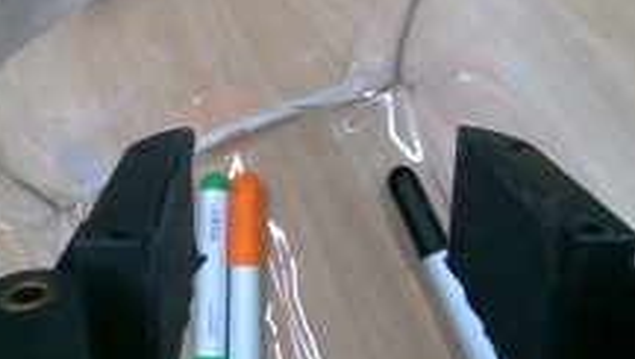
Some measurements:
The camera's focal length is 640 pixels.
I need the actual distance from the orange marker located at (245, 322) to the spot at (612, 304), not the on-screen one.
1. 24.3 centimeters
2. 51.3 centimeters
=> 1. 24.3 centimeters
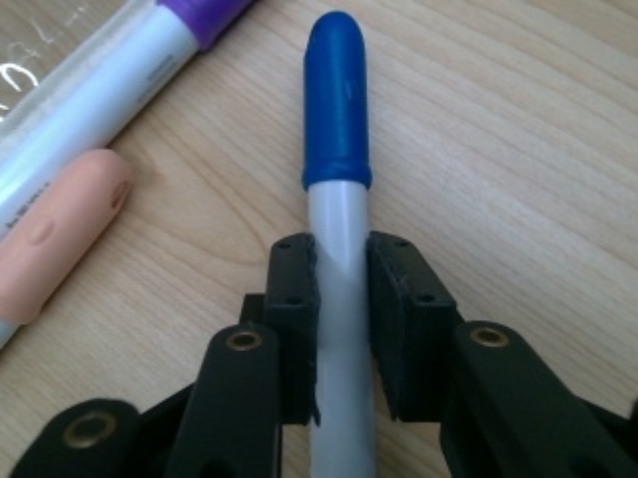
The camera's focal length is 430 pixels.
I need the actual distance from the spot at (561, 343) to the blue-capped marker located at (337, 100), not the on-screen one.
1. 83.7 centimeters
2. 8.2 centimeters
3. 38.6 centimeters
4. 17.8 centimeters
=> 2. 8.2 centimeters
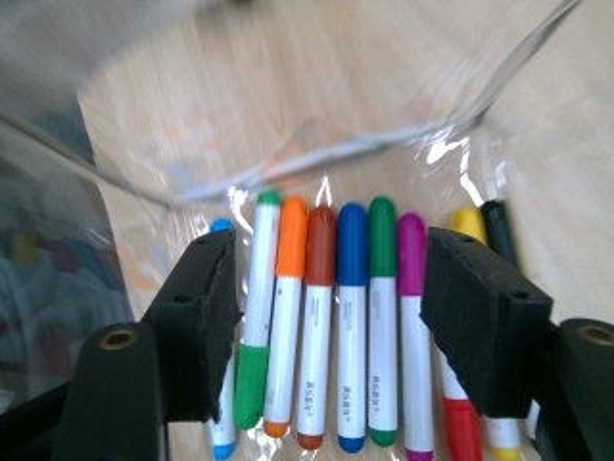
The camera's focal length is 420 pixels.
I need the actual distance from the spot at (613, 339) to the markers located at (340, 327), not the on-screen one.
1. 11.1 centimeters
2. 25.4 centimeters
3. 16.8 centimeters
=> 3. 16.8 centimeters
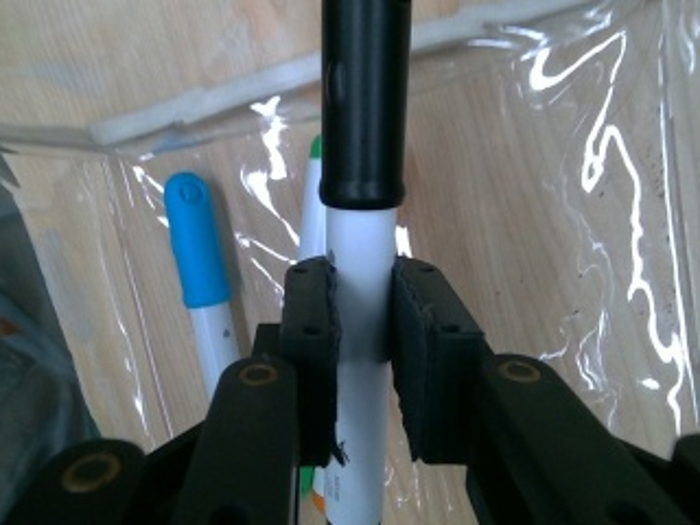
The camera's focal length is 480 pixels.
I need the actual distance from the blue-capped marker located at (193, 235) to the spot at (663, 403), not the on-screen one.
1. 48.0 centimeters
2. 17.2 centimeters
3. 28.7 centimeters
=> 2. 17.2 centimeters
